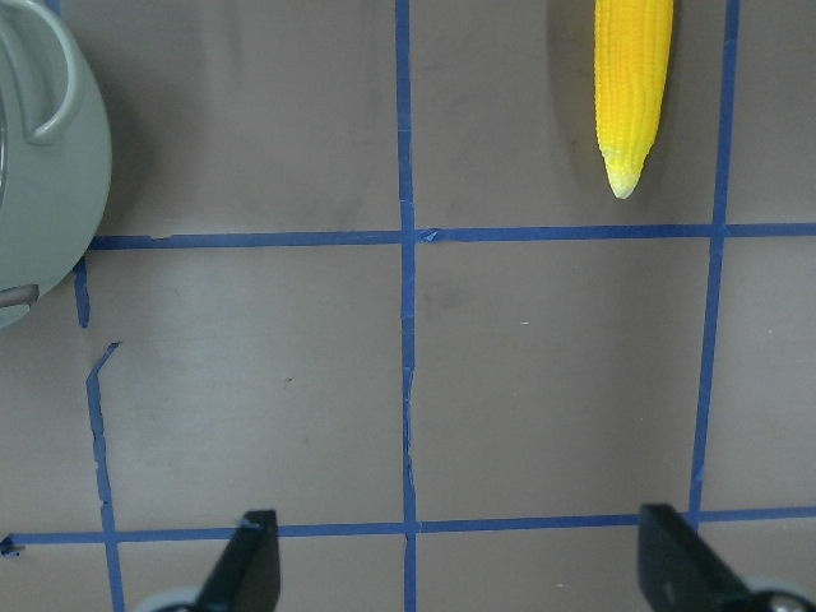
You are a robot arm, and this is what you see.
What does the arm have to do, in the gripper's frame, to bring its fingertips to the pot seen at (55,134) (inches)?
8.1 left, 5.3 up and 6.7 forward
